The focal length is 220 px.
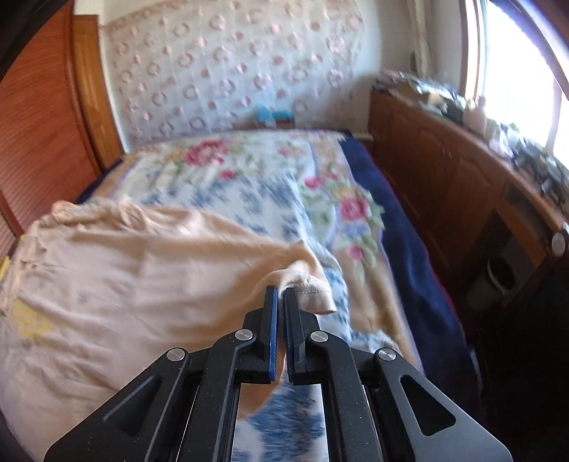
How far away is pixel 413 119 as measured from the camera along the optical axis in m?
1.047

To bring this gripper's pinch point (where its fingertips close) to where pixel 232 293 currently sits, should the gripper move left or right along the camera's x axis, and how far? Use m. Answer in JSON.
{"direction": "left", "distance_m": 0.037}

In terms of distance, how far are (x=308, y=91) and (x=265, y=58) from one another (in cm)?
47.1

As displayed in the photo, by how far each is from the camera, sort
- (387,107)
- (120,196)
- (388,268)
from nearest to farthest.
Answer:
(388,268), (120,196), (387,107)

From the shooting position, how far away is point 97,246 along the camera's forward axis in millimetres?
218

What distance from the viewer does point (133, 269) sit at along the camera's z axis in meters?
0.188

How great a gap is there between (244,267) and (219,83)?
1912 mm

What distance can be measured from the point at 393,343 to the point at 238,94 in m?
1.960

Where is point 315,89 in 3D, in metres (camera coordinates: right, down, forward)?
(0.310, -1.229, 1.531)

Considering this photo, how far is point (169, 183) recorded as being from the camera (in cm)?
83.6

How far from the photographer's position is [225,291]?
0.551 feet

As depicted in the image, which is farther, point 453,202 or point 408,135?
point 408,135

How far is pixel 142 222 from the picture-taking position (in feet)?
0.738

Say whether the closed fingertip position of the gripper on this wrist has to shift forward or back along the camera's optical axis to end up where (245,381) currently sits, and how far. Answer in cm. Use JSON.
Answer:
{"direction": "back", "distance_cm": 6.2}

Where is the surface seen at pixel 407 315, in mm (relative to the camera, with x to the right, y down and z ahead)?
(276, 172, 392)

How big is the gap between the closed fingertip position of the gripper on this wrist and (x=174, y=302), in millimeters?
95

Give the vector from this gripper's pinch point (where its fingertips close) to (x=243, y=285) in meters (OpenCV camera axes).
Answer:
(-0.029, 0.003, 0.039)

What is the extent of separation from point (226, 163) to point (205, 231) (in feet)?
2.622

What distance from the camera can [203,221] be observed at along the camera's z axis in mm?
229

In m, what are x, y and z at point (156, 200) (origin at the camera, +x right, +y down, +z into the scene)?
(-0.178, -0.051, 0.282)

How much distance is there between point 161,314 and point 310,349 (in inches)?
5.25

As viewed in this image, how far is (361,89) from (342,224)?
1.627 meters

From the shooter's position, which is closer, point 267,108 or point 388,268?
point 388,268

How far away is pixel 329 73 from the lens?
55.70 inches

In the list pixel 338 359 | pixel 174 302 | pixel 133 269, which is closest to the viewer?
pixel 338 359

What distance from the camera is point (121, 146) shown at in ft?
5.641
